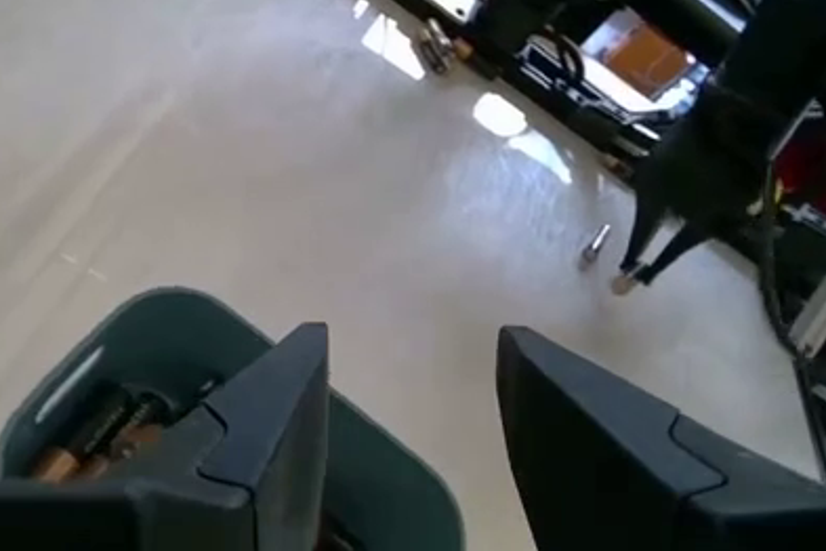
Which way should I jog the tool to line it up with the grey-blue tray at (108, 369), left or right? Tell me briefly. Left!
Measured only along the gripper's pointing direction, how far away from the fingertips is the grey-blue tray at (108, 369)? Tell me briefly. 12.4 cm.
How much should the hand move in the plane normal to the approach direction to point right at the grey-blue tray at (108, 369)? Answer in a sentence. Shift 9.3 cm to the left and 7.6 cm down.
